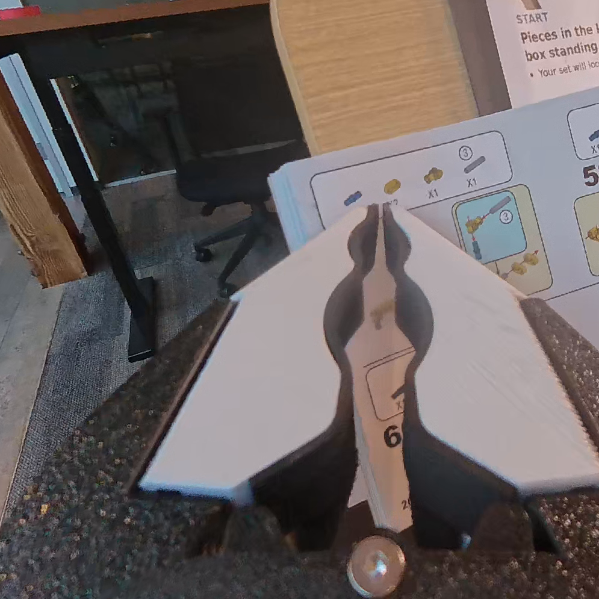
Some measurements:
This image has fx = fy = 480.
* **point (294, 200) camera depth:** 149 millimetres
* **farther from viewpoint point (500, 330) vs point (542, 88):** Point (542, 88)
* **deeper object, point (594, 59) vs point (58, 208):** Point (58, 208)
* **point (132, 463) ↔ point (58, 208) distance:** 2424 millimetres
